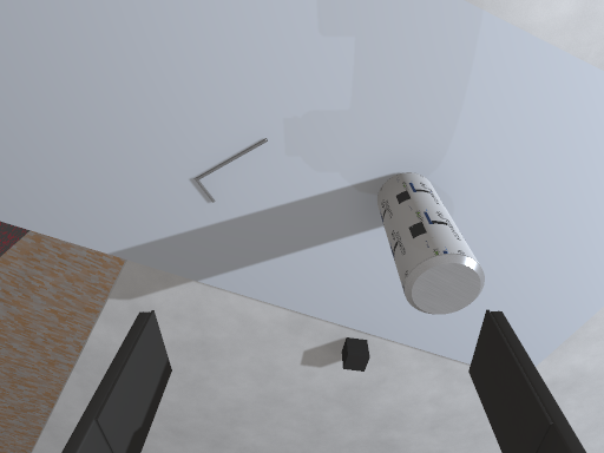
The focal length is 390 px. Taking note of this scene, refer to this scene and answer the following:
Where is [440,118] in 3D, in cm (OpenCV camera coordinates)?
(11.9, -9.2, 32.9)

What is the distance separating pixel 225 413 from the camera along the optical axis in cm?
57.0

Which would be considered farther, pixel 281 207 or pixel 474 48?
pixel 281 207

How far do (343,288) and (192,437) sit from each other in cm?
38.2

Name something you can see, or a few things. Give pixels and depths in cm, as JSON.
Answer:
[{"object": "can", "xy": [427, 247], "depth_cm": 25.7}, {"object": "hex key", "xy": [223, 164], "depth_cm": 35.3}, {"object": "block", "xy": [355, 354], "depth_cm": 45.9}]

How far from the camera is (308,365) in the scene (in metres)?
0.509

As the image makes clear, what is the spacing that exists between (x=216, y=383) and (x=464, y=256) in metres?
0.414

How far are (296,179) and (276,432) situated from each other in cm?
43.1

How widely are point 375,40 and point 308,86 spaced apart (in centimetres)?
6.2

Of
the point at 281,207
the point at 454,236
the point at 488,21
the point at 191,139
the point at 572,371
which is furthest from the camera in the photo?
the point at 572,371

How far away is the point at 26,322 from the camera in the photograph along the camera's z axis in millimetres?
1751

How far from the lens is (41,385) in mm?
1996

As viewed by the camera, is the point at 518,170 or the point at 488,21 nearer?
the point at 488,21

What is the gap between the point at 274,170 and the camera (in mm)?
358

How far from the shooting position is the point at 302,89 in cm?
31.9

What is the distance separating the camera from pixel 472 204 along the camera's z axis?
37.3cm

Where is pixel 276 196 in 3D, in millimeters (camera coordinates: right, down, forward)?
(-25, -29, 373)

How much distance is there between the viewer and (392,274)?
42.1 centimetres
